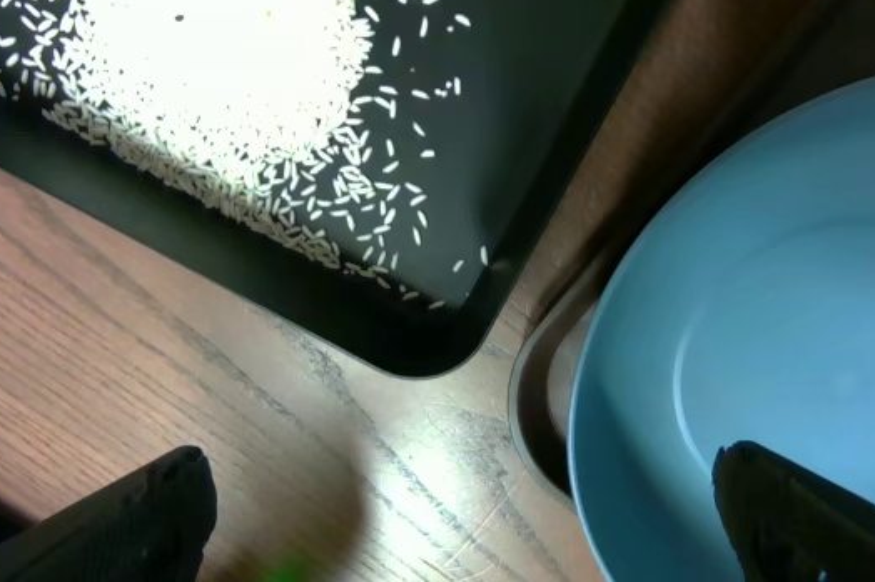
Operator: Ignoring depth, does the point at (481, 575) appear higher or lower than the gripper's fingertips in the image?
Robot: lower
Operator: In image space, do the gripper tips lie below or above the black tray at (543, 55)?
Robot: below
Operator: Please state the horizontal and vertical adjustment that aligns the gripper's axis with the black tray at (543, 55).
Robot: right: 0.029m, up: 0.061m
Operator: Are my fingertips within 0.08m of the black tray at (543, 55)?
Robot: no
